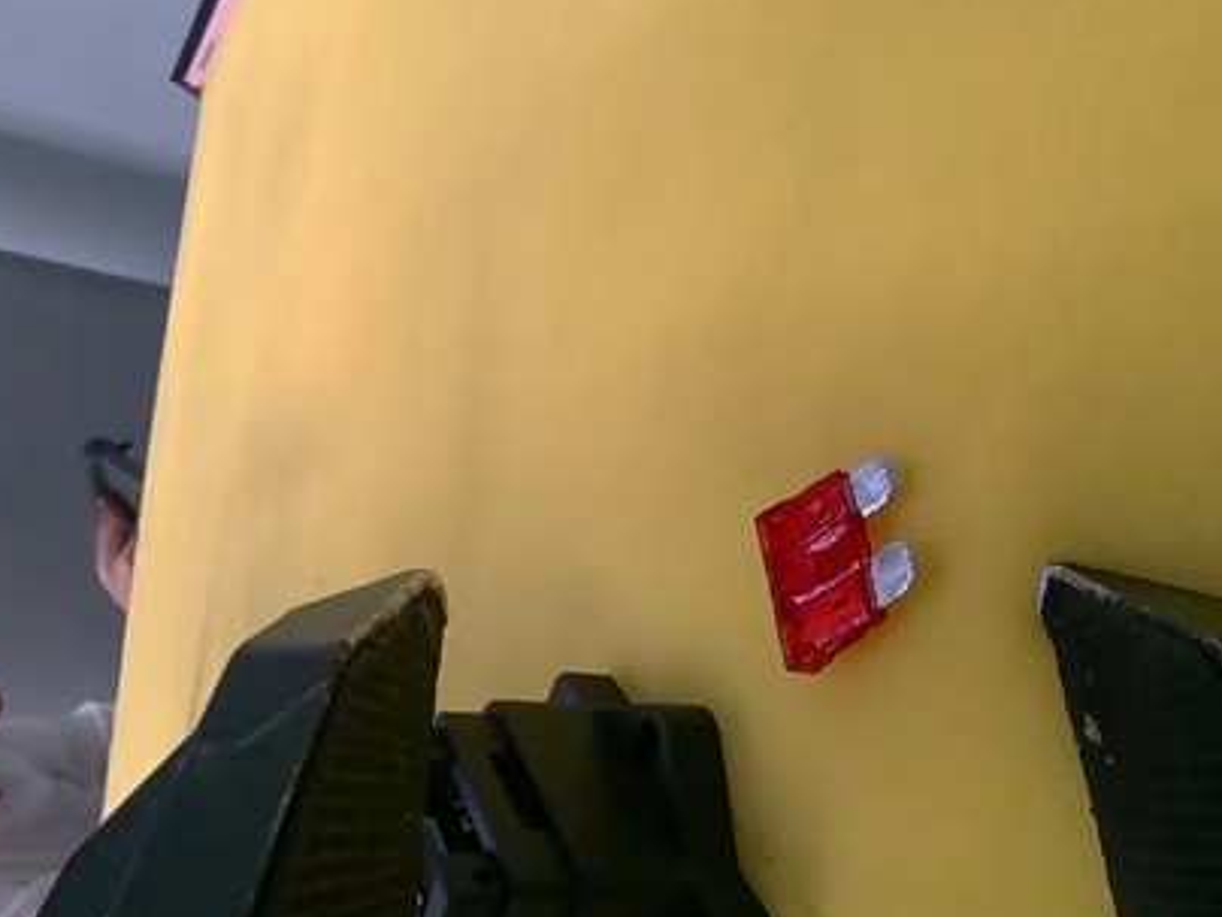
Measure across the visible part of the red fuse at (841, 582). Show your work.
Actual span: about 1.7 cm
Opposite edges: (819, 479), (854, 638)
Span in the image = sqrt((854 - 819)^2 + (638 - 479)^2) = 163 px
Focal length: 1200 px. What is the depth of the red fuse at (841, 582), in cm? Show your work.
Depth = focal length * actual span / span in the image = 1200 * 1.7 / 163 = 12.5 cm
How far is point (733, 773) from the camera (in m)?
0.135
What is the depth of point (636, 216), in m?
0.170
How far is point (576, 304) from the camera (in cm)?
18.2
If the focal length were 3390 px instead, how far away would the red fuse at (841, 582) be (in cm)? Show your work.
Depth = focal length * actual span / span in the image = 3390 * 1.7 / 163 = 35.4 cm
